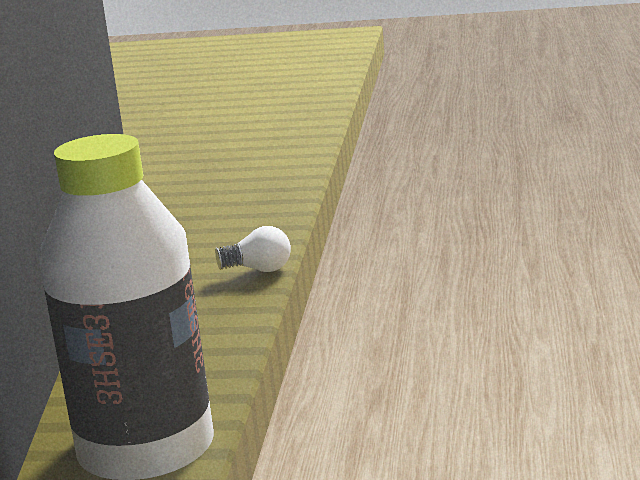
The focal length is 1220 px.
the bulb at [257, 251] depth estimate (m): 0.61
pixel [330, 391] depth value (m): 2.09
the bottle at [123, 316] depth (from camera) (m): 0.43
